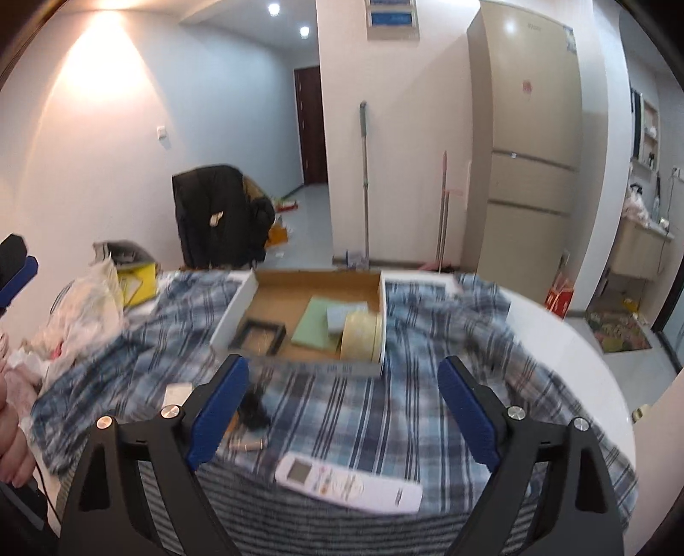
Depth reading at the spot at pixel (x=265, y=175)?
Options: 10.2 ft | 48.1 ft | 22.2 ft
10.2 ft
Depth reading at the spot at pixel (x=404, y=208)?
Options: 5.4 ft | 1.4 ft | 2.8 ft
5.4 ft
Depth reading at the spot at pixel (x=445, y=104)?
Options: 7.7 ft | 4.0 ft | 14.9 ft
4.0 ft
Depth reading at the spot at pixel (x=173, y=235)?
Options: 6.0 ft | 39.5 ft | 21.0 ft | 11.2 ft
6.0 ft
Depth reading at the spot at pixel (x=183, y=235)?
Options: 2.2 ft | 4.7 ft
4.7 ft
